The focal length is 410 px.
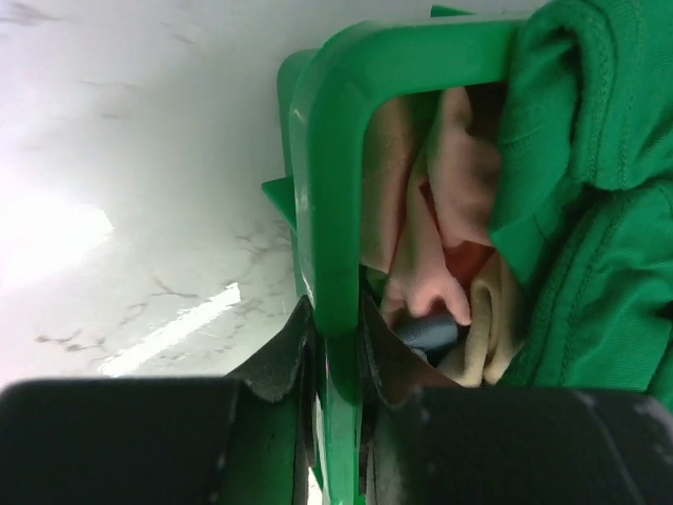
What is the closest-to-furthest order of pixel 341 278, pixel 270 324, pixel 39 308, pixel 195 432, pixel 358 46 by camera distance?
pixel 195 432, pixel 358 46, pixel 341 278, pixel 39 308, pixel 270 324

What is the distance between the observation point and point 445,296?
13.7 cm

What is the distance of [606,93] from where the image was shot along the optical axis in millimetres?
89

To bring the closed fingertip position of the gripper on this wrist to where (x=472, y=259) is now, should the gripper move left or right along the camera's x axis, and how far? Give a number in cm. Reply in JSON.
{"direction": "right", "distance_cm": 4.5}

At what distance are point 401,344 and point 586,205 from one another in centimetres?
6.8

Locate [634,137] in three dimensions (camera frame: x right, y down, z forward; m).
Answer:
(0.070, -0.028, 0.098)

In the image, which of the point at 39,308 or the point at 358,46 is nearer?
the point at 358,46

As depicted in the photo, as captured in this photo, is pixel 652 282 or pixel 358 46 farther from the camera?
pixel 652 282

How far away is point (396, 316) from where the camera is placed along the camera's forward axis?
14.6cm

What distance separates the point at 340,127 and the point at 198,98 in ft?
0.19

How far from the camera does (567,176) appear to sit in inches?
4.24

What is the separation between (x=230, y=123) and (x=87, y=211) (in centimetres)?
5.0

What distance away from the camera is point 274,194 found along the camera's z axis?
0.12m

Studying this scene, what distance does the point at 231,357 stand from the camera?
0.601 ft

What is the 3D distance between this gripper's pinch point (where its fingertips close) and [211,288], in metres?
0.05

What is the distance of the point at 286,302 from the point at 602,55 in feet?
0.45

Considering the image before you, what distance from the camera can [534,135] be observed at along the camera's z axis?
95 mm

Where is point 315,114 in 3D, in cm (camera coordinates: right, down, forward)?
(-0.5, -2.8, 8.1)

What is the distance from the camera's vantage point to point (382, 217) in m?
0.13

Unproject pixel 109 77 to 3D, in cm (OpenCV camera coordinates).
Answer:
(-6.1, -4.6, 10.6)

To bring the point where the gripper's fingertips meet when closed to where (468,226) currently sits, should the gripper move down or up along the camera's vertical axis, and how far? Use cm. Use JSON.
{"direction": "up", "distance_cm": 2.7}

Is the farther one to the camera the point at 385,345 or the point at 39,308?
the point at 39,308

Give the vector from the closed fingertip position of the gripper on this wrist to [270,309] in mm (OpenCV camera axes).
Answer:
(-29, 5, 29)

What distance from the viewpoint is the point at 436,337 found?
0.15 m

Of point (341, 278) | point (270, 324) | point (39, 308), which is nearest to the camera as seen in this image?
point (341, 278)

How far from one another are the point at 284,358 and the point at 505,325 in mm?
81

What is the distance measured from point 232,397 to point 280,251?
0.13m
